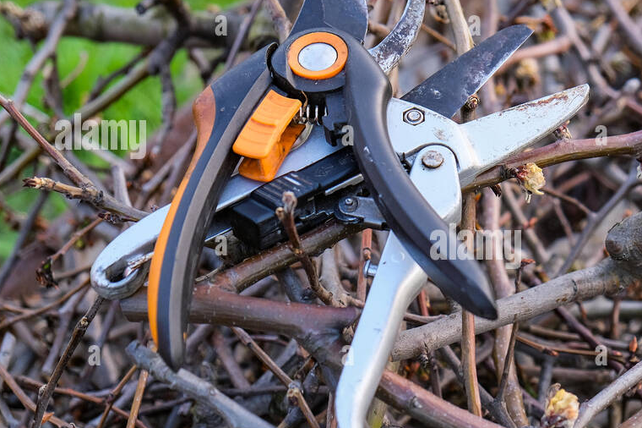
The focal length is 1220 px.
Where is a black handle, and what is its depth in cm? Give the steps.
Location: (200, 200)
Edge pixels: (160, 354), (255, 53)
Apparent size = sqrt((255 - 160)**2 + (354 - 53)**2) = 316 px
Actual size ~ 12.0 cm
Distance from the camera = focal length * actual size / apparent size = 1220 * 12.0 / 316 = 46.3 cm
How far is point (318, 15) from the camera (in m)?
0.52
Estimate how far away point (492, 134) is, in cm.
49.7
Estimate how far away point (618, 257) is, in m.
0.56
